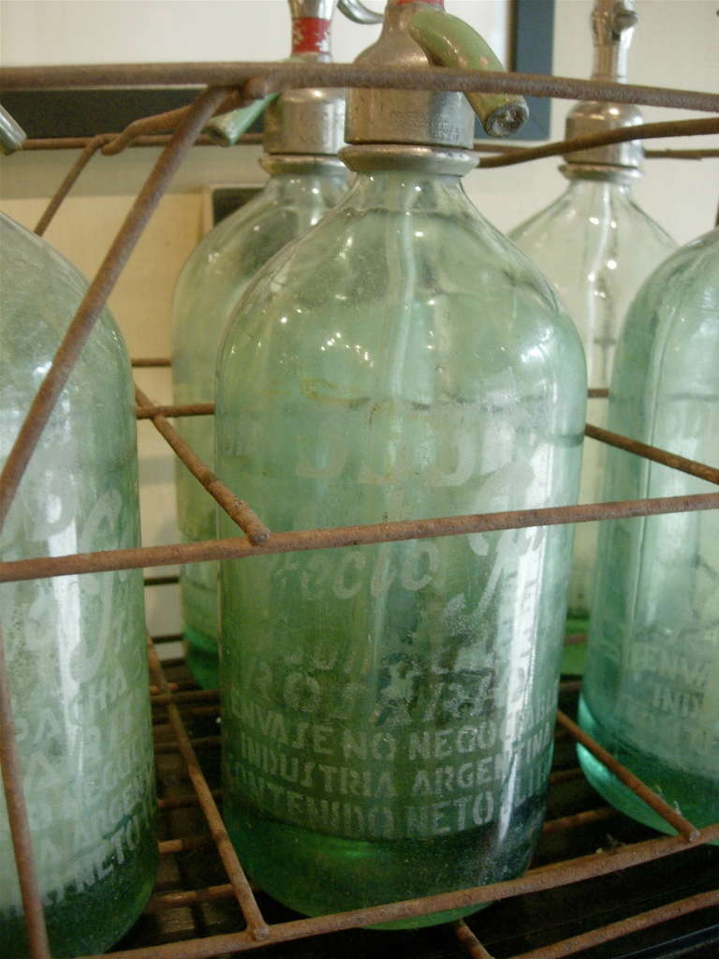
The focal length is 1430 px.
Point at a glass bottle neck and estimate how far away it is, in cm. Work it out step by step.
Location: (408, 192)
Opposite edges: (351, 189), (466, 195)
Span in the image = √((466 − 351)² + (195 − 189)²) = 115 px
Physical span ≈ 3.5 cm
Depth = focal length × physical span ÷ span in the image = 1430 × 3.5 ÷ 115 = 43.5 cm
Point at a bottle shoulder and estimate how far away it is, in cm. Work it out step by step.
Location: (403, 301)
Opposite edges: (244, 294), (561, 309)
Span in the image = √((561 − 244)² + (309 − 294)²) = 317 px
Physical span ≈ 9.5 cm
Depth = focal length × physical span ÷ span in the image = 1430 × 9.5 ÷ 317 = 42.9 cm
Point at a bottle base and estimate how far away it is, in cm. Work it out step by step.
Location: (378, 863)
Opposite edges: (243, 865), (528, 863)
Span in the image = √((528 − 243)² + (865 − 863)²) = 285 px
Physical span ≈ 8.9 cm
Depth = focal length × physical span ÷ span in the image = 1430 × 8.9 ÷ 285 = 44.7 cm
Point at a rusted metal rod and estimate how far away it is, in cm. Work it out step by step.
Location: (211, 812)
Opposite edges: (148, 645), (263, 939)
Span in the image = √((263 − 148)² + (939 − 645)²) = 316 px
Physical span ≈ 9.9 cm
Depth = focal length × physical span ÷ span in the image = 1430 × 9.9 ÷ 316 = 44.8 cm
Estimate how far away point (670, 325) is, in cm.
49.8
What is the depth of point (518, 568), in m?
0.440
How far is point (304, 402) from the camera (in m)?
0.428
